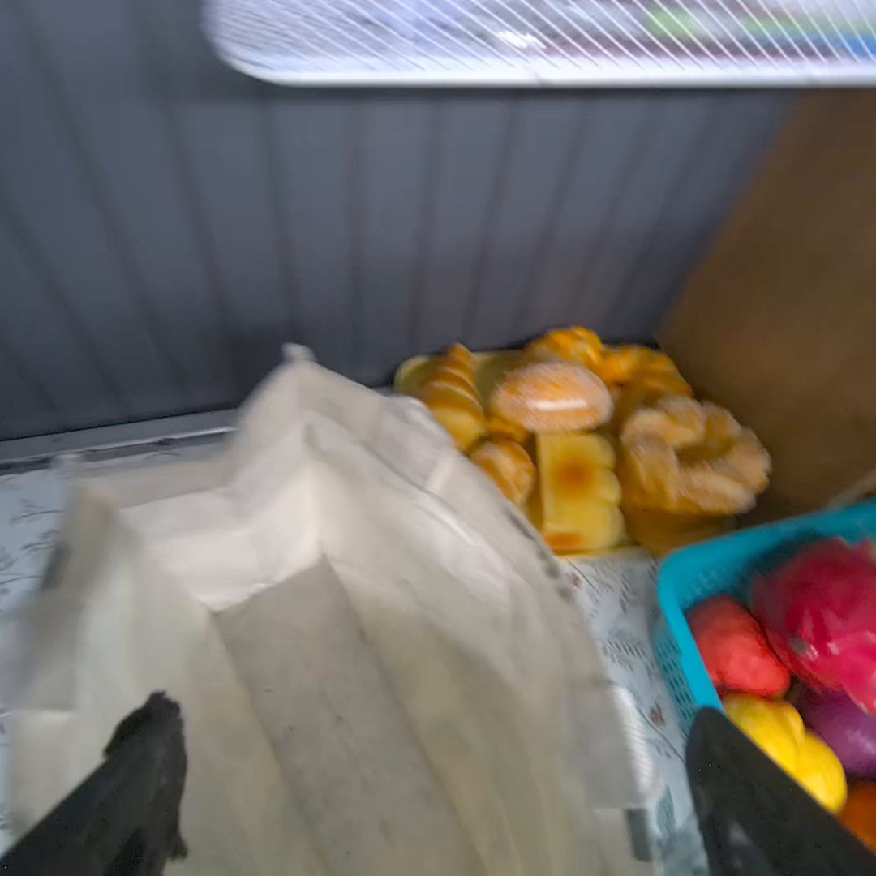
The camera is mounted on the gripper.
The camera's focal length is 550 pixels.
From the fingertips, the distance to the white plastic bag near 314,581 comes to 15 inches.
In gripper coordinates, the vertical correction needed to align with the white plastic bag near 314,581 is 9 inches down.
